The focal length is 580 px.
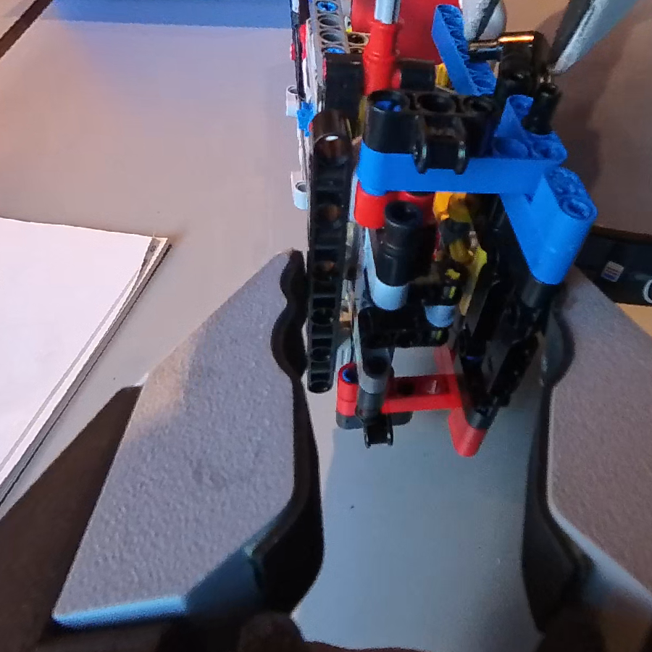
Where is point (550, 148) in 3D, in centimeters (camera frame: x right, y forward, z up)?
(4.4, 10.6, 3.4)

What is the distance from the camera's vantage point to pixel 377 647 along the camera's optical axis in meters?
0.157

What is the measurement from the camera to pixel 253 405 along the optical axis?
9.3 cm

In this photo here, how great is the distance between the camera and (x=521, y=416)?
17.5 centimetres

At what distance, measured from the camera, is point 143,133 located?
341mm

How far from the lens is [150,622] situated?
0.066 meters

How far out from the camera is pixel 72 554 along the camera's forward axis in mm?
75

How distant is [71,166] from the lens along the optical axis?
345mm

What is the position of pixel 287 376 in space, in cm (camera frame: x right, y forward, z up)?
(-0.5, 9.9, -0.8)

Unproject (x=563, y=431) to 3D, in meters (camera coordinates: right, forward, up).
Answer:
(0.035, 0.080, -0.015)

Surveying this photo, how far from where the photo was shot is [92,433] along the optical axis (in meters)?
0.091

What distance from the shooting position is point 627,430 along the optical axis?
0.257 feet
